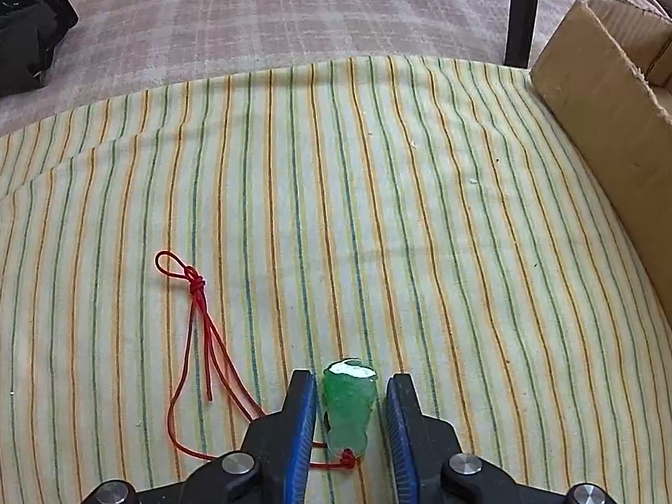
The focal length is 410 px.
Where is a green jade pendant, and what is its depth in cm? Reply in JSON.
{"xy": [351, 388], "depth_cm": 12.2}
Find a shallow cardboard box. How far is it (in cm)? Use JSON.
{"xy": [614, 55], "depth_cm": 12.8}
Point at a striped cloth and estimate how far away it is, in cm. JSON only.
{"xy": [399, 213], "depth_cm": 15.1}
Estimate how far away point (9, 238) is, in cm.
12.6
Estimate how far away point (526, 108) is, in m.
0.18
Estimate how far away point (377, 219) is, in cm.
14.9
